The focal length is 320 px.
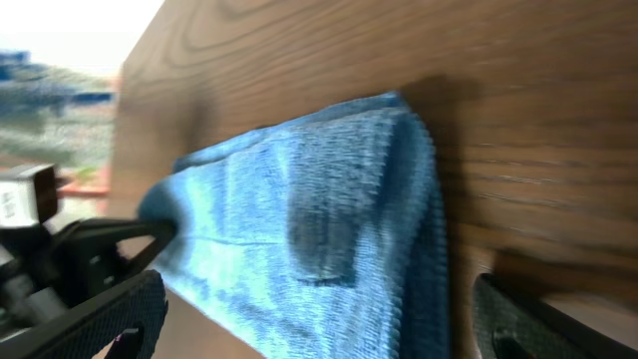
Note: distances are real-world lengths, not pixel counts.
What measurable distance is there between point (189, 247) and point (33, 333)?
0.689 feet

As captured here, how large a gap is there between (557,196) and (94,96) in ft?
3.947

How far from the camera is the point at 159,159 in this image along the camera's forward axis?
1.391 feet

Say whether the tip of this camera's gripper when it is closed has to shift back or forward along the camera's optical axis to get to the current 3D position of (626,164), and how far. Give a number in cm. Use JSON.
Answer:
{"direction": "back", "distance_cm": 2.3}

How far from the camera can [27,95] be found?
901 mm

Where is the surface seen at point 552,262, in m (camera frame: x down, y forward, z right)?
(0.022, 0.082, 0.060)

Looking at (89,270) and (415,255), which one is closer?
(415,255)

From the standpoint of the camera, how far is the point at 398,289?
101 mm

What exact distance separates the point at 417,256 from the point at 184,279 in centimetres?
21.6

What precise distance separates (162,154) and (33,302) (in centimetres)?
21.4

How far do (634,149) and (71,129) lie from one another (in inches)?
47.93

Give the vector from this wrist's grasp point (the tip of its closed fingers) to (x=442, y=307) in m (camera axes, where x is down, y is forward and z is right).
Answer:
(0.005, 0.005, 0.039)

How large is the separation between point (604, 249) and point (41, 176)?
1.092 feet

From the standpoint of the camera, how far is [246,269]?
190mm

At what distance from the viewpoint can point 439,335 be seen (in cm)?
9.9

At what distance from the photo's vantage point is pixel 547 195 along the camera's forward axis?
0.083m

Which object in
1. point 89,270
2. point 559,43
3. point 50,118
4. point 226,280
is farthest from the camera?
point 50,118

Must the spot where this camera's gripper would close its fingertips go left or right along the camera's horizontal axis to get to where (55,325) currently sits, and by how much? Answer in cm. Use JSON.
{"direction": "left", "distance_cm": 5.0}

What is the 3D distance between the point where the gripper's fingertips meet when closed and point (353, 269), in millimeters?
22

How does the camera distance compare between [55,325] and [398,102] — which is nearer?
[55,325]

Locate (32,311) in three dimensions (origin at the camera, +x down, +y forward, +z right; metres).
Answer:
(0.096, 0.230, -0.203)

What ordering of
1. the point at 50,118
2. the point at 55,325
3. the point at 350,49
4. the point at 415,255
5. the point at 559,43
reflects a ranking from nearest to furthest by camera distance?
1. the point at 55,325
2. the point at 559,43
3. the point at 415,255
4. the point at 350,49
5. the point at 50,118

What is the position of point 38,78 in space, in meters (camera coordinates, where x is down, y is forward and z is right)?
(-0.283, 0.908, -0.788)

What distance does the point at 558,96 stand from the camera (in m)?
0.083

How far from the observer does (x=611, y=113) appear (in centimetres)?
7.5

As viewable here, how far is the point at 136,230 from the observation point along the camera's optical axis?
27.4cm
